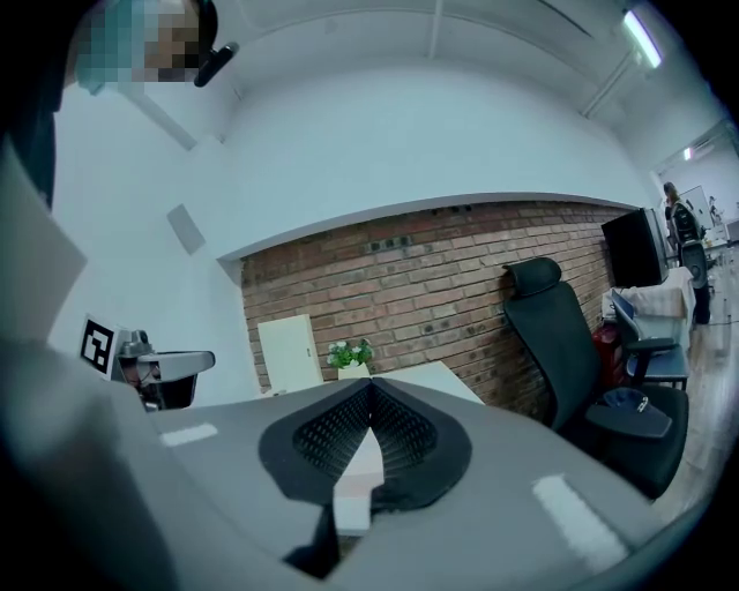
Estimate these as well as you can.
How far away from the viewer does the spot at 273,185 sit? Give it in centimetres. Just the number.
67.9

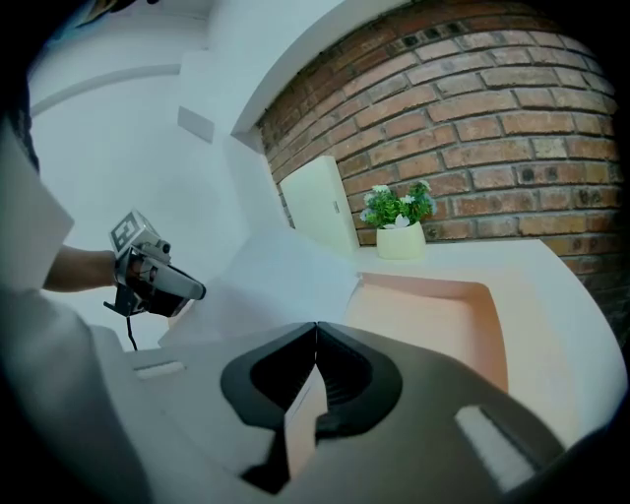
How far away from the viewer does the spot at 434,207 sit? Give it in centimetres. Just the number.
29.9

